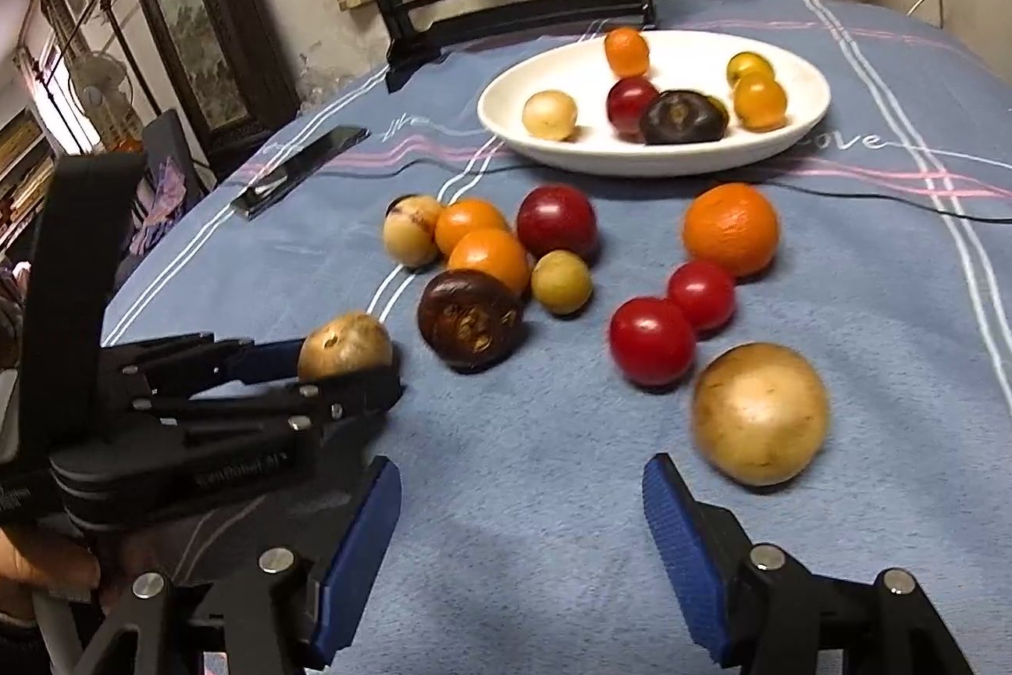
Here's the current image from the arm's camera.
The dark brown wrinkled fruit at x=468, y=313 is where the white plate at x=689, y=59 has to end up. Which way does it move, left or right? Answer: Left
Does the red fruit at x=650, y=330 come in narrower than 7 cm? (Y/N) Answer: Y
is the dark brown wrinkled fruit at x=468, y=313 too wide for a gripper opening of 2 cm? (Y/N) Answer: Y
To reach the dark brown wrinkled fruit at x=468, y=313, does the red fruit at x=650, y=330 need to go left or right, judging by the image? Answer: Left
